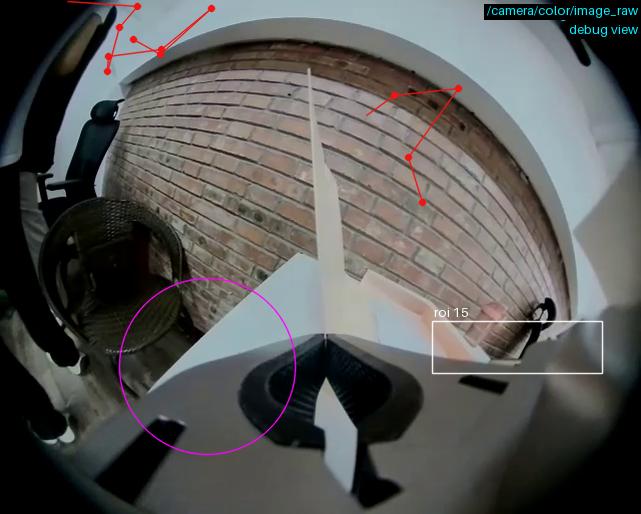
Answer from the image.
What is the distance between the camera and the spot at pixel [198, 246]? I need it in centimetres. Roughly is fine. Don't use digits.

forty-eight centimetres

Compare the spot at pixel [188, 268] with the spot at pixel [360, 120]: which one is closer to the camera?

the spot at pixel [360, 120]

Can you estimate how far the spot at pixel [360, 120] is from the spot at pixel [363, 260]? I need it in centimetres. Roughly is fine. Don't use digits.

forty-one centimetres

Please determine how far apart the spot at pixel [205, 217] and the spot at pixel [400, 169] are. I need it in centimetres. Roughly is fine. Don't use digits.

sixty-five centimetres

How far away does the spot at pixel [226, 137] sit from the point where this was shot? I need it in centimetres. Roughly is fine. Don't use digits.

thirty-seven centimetres

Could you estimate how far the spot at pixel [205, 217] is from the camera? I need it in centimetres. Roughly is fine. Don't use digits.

forty-five centimetres

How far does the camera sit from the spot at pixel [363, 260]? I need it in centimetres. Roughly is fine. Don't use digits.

forty-three centimetres

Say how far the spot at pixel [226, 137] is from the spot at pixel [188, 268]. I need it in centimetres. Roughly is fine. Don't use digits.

fifty-three centimetres

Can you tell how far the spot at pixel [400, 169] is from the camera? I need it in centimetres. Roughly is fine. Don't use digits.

thirty-six centimetres

